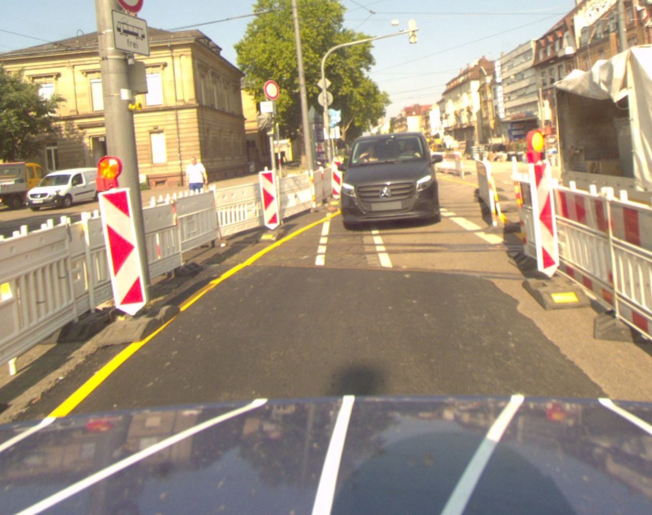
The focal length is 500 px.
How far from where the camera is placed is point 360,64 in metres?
42.4

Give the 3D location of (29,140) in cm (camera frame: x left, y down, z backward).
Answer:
(1674, -665, -2836)

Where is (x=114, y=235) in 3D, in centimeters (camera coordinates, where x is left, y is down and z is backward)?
(182, -21, -449)

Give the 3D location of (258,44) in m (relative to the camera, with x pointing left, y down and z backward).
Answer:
(6.66, -20.67, -46.00)

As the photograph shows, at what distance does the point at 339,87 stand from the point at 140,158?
18.5 meters

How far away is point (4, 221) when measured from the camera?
70.9ft

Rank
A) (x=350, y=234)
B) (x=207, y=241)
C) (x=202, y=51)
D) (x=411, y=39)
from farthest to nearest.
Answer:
(x=202, y=51)
(x=411, y=39)
(x=350, y=234)
(x=207, y=241)

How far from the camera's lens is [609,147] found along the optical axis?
831 centimetres

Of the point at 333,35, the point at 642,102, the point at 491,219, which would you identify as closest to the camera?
the point at 642,102

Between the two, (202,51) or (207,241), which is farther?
(202,51)

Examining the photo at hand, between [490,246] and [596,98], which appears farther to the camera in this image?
[490,246]

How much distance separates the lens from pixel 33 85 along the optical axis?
28.9 m

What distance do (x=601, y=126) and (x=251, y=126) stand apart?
165ft

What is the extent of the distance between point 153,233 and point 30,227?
13.8m

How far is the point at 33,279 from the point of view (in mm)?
4574

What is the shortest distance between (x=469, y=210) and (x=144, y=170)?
27216 millimetres

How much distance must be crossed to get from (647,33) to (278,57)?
3621cm

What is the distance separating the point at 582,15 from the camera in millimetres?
56760

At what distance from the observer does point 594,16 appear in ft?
186

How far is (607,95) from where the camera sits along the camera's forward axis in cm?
586

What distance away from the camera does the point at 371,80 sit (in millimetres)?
43430

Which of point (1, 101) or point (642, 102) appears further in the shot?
point (1, 101)

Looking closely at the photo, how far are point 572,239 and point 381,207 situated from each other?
5.36 metres
